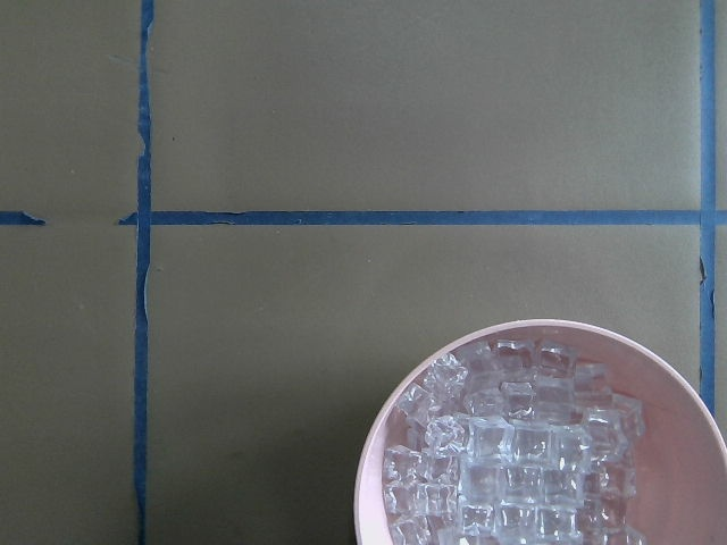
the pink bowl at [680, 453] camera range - 30.4 cm.
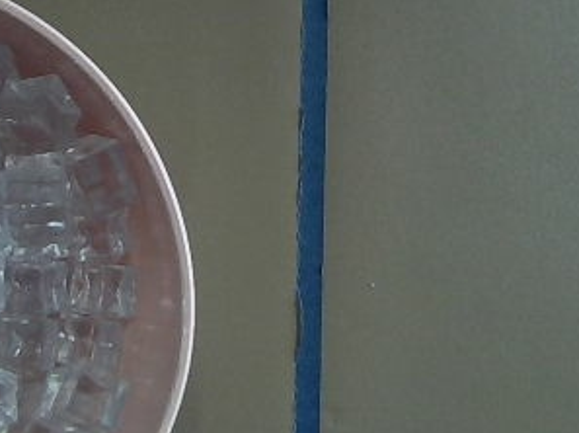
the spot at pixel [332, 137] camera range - 35.7 cm.
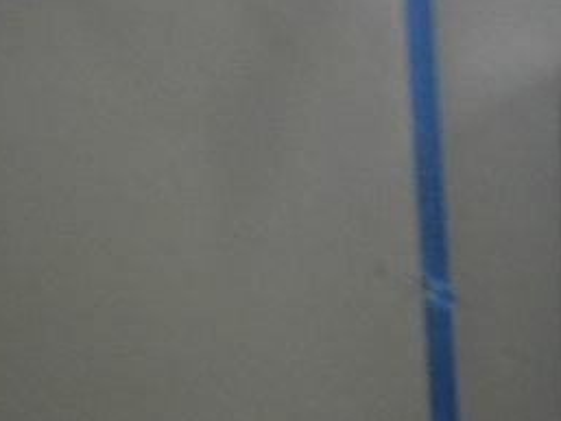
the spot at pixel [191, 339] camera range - 36.4 cm.
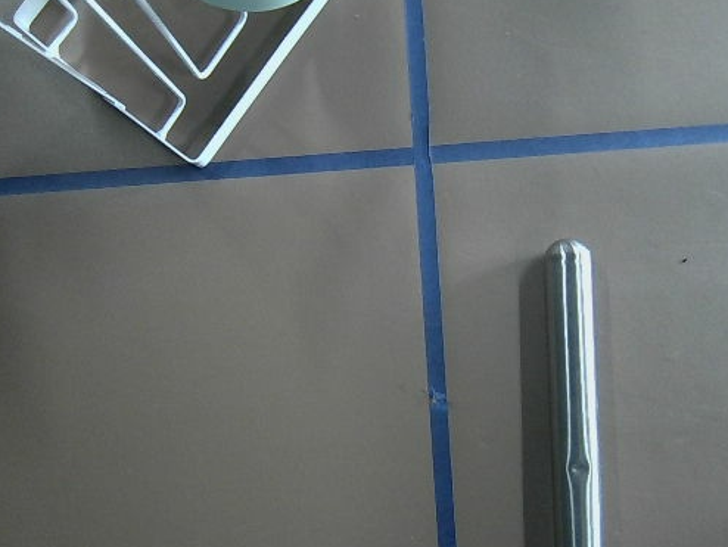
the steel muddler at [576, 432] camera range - 35.2 cm.
